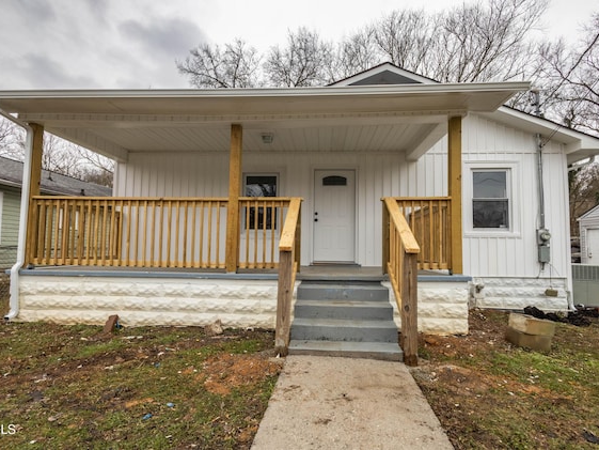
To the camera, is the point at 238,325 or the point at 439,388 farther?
the point at 238,325

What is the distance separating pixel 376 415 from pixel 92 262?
403 cm

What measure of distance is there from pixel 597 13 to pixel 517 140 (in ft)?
30.6

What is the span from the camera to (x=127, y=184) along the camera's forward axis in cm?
649

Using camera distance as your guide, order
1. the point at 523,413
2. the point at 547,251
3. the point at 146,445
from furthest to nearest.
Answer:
the point at 547,251 → the point at 523,413 → the point at 146,445

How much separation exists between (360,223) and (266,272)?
2340 millimetres

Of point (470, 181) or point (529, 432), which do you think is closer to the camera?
point (529, 432)

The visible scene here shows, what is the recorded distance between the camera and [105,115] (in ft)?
14.4

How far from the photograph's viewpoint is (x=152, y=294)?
4.25 metres

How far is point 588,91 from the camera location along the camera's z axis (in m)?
14.4

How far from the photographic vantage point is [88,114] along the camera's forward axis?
14.4ft

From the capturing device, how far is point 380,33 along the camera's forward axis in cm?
1455

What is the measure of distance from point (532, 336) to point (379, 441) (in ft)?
9.24

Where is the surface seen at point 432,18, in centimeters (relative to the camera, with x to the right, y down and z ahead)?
(581, -896, 1388)

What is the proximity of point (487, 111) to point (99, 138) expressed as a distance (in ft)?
20.0

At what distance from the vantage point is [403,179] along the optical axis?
6.06 m

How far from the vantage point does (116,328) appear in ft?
13.6

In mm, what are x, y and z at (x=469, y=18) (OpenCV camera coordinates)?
(6963, -8447, 13064)

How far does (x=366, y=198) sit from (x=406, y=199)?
6.55 feet

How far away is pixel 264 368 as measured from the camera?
292cm

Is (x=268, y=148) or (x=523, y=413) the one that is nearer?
(x=523, y=413)

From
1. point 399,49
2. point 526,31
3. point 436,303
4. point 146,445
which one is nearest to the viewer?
point 146,445

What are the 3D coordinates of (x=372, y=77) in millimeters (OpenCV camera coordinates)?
(1412, -2862, 6206)
